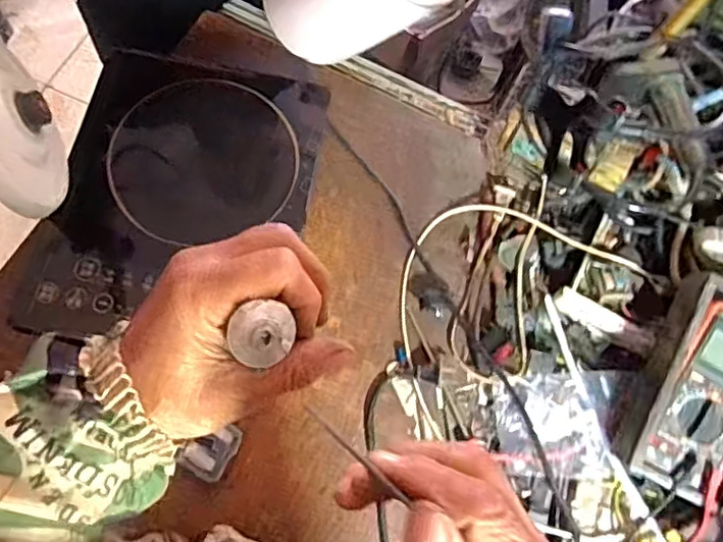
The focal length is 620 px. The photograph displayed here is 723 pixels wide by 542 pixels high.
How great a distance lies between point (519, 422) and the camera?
0.681m

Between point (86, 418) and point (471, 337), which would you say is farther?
point (471, 337)

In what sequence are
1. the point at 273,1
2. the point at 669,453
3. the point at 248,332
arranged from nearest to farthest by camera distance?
1. the point at 248,332
2. the point at 669,453
3. the point at 273,1

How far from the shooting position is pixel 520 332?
2.380 feet

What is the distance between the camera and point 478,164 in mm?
798

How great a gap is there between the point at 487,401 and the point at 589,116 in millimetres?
369

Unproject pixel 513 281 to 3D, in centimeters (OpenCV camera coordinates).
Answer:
(17.8, 0.9, 74.7)

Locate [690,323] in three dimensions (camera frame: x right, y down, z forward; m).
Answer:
(0.325, 0.048, 0.641)

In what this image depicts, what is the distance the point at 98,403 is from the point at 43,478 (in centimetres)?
3.8

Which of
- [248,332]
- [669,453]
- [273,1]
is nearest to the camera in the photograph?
[248,332]

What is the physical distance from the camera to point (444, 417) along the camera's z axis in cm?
70.0

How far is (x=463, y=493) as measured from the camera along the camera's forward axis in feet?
0.790

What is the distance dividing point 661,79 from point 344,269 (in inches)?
14.98

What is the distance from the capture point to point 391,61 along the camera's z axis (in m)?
1.456

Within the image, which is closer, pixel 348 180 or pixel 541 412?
pixel 541 412

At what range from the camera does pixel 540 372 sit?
704mm

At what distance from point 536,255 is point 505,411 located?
0.627 feet

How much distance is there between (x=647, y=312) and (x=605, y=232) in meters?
0.101

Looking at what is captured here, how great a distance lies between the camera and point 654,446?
646 mm

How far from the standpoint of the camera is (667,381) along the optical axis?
2.112 ft

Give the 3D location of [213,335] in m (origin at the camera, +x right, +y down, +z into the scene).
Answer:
(-0.068, 0.029, 0.289)

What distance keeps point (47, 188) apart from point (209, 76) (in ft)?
0.889

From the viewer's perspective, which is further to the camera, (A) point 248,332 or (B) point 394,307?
(B) point 394,307
